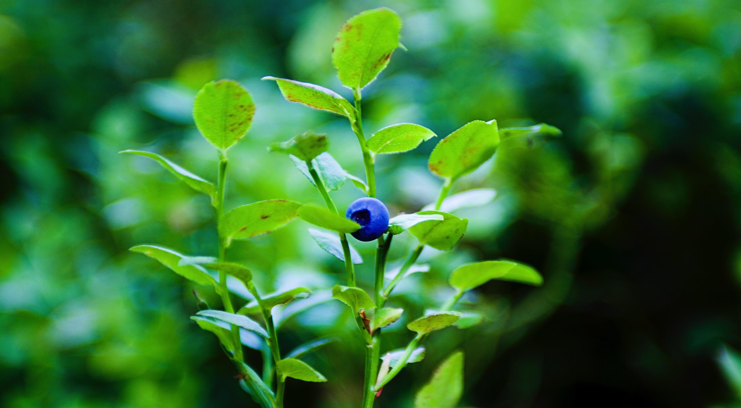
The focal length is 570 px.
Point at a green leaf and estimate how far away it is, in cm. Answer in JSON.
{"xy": [493, 272], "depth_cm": 11.6}
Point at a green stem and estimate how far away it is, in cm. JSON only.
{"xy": [223, 252], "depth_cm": 10.3}
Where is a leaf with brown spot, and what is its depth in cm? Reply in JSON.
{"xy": [257, 218], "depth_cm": 9.9}
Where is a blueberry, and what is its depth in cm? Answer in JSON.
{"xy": [368, 218], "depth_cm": 9.6}
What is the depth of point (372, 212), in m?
0.095
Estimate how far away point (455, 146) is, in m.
0.106
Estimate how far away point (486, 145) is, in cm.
10.4
